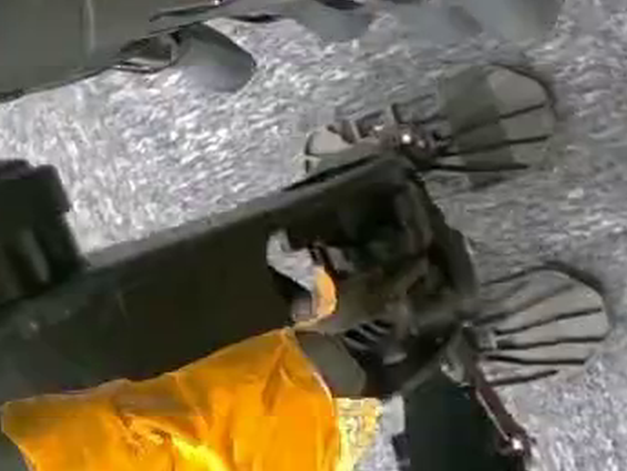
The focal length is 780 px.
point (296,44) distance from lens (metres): 0.729
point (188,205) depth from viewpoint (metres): 0.844
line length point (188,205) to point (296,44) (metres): 0.219
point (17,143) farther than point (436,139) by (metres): 0.254
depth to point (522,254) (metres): 0.685
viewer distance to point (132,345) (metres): 0.236
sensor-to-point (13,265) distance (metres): 0.229
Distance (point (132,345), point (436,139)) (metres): 0.475
